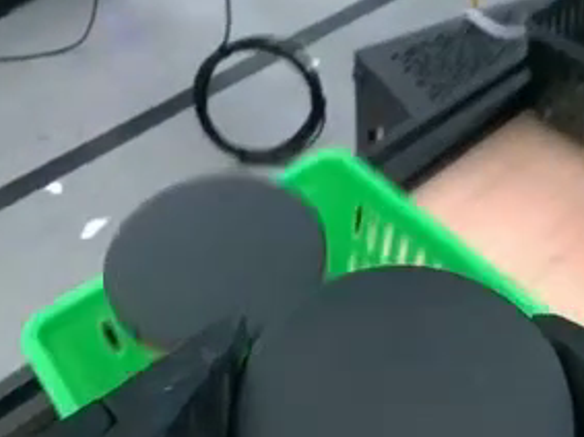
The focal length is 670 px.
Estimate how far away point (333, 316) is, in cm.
9.3
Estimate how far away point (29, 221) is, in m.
1.439
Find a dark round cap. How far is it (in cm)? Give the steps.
Pixel: (407, 417)
Endpoints: (236, 425), (572, 425)
Size in pixels = 572 - 236 = 336 px
True size ≈ 4.2 cm
Depth = focal length · true size / size in pixels = 670 · 4.2 / 336 = 8.4 cm
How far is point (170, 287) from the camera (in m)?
0.130
